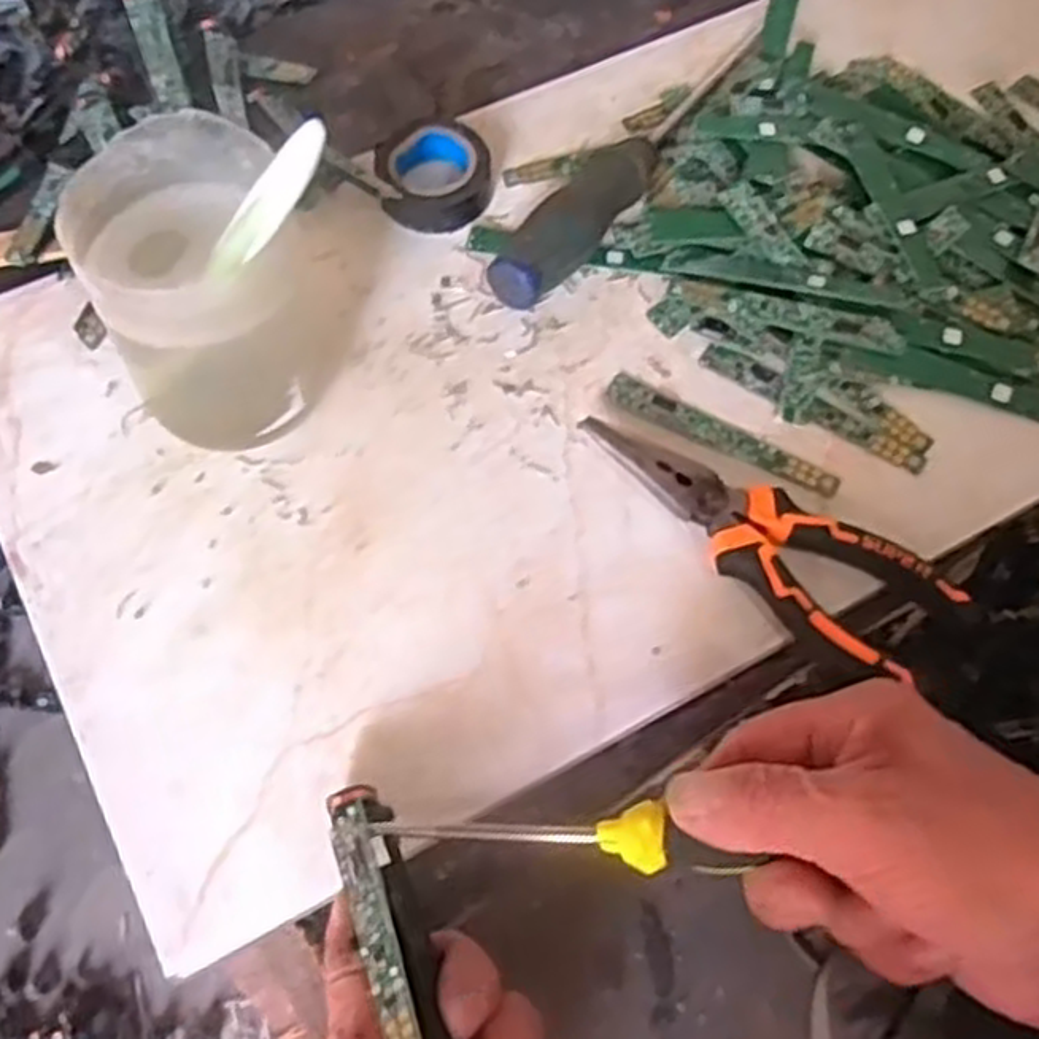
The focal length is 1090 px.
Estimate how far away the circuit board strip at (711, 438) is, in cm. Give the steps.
Edge pixels: (607, 386), (838, 488)
True size parallel to the image plane ≈ 10.3 cm
Size in the image = sqrt((838 - 607)^2 + (488 - 386)^2) = 253 px
Distance = focal length * true size / size in the image = 1090 * 10.3 / 253 = 44.4 cm
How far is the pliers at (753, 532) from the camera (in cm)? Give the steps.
Edge pixels: (580, 425), (973, 610)
True size parallel to the image plane ≈ 16.5 cm
Size in the image = sqrt((973 - 580)^2 + (610 - 425)^2) = 434 px
Distance = focal length * true size / size in the image = 1090 * 16.5 / 434 = 41.4 cm
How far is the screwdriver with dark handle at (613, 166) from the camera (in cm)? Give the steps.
Edge pixels: (495, 295), (761, 29)
True size parallel to the image plane ≈ 17.2 cm
Size in the image = sqrt((761 - 495)^2 + (295 - 29)^2) = 376 px
Distance = focal length * true size / size in the image = 1090 * 17.2 / 376 = 49.9 cm
